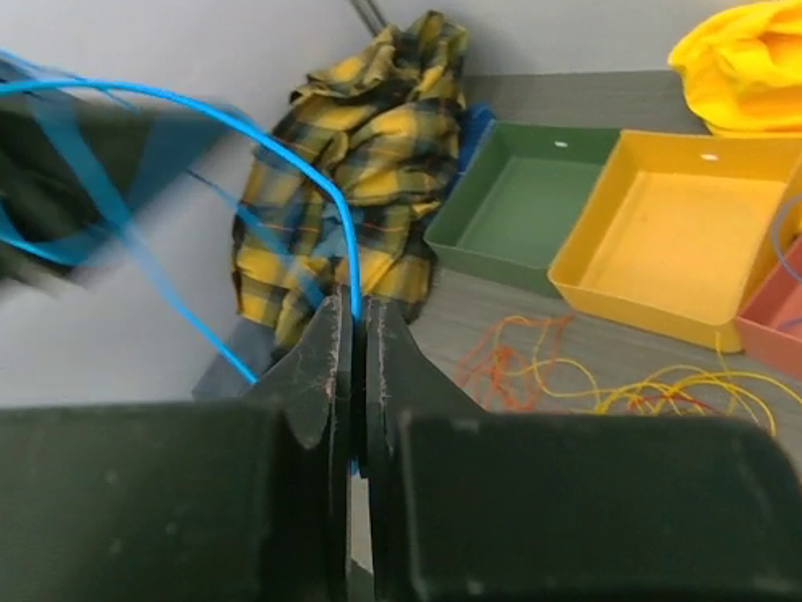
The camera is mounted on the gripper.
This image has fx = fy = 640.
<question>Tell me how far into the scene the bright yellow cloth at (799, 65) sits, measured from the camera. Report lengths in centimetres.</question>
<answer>58.1 centimetres.</answer>
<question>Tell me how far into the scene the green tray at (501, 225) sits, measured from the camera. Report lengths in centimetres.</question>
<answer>80.6 centimetres.</answer>
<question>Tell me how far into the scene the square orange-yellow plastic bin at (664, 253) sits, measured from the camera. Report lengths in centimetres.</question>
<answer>65.4 centimetres.</answer>
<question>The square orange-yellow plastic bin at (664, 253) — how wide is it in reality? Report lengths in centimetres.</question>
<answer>Close to 19.2 centimetres.</answer>
